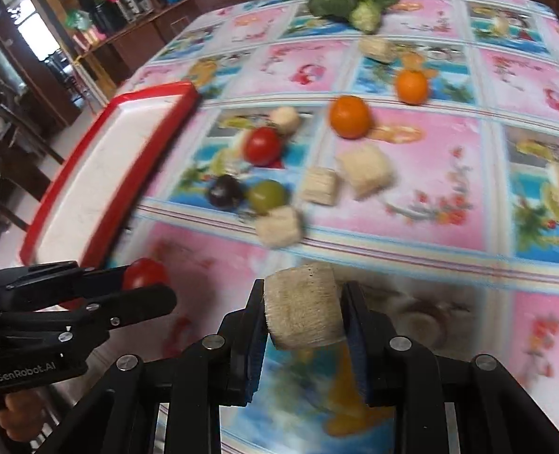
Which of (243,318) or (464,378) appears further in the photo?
(243,318)

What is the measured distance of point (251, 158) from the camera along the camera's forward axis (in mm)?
225

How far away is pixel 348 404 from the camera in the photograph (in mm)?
133

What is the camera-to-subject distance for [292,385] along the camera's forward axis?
0.15 meters

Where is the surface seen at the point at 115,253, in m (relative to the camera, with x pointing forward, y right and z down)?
(0.249, -0.160, 0.027)

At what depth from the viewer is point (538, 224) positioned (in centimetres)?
13.7

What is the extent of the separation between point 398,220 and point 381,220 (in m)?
0.01

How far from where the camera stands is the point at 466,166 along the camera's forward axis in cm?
17.7

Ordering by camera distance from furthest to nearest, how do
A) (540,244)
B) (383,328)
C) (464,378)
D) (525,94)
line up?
(525,94) > (540,244) > (383,328) > (464,378)

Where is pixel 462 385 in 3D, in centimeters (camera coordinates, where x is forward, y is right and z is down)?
(6.0, 5.0, 4.6)

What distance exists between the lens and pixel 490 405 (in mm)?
46

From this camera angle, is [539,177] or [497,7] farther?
[497,7]

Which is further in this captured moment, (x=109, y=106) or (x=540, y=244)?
(x=109, y=106)

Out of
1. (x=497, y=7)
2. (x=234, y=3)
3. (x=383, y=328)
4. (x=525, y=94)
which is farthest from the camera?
(x=234, y=3)

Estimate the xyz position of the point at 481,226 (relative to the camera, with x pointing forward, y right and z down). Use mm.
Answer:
(154, 130, 1)

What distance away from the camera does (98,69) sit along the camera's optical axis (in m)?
1.59

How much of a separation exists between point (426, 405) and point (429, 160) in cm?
18.3

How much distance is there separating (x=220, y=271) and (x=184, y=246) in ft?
0.14

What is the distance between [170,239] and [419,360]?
0.698 feet

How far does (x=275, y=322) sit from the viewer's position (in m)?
0.10

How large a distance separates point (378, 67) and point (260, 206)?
0.20 metres

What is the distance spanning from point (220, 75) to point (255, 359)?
373 millimetres

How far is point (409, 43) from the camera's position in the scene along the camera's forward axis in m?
0.27
